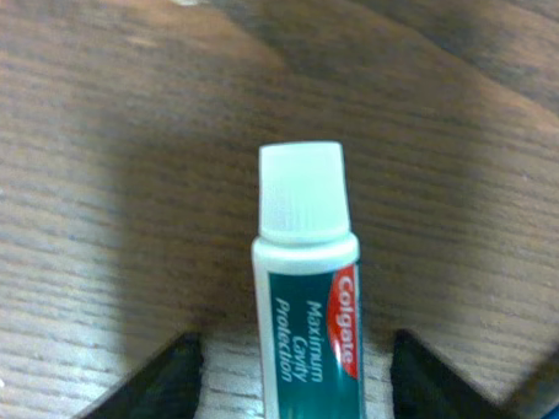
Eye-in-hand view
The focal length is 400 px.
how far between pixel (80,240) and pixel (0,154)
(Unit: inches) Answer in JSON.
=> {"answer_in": 1.0}
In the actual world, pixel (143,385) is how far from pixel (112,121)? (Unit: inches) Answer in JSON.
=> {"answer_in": 2.2}
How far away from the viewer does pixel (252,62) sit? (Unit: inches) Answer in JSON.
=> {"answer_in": 3.5}
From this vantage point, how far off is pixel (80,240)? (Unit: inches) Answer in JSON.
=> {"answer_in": 3.7}
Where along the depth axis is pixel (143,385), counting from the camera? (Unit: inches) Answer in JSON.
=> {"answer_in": 2.7}
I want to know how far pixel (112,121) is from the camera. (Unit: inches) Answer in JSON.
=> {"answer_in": 3.5}
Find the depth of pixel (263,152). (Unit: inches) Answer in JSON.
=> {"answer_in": 3.1}
